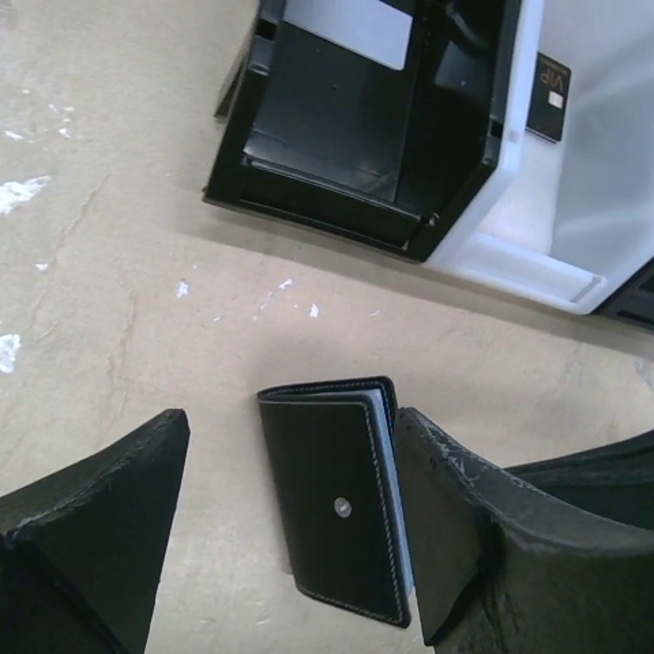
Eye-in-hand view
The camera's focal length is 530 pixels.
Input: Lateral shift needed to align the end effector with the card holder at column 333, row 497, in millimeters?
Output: Right: 15mm.
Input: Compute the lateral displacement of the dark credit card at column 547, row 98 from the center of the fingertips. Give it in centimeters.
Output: Right: 16.3cm.
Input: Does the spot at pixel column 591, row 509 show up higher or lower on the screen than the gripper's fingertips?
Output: Lower.
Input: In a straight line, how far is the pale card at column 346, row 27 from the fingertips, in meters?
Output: Approx. 0.247m.
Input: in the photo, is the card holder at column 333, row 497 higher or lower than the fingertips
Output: Lower.
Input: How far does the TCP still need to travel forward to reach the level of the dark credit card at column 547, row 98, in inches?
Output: Approx. 10.7in.
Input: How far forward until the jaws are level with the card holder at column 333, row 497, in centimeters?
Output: Approx. 2.4cm.
